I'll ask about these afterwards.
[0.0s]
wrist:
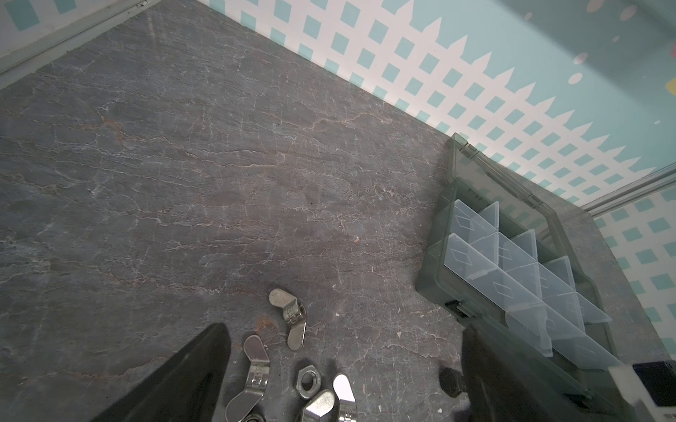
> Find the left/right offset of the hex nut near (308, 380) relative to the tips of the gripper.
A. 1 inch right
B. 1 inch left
B.
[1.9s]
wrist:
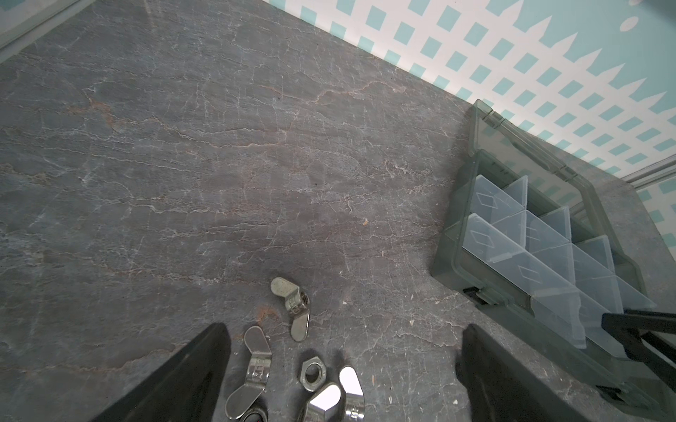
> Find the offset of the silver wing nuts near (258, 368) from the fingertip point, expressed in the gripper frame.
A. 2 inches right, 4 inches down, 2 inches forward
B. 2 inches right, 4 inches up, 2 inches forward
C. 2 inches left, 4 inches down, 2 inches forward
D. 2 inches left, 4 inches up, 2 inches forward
C.
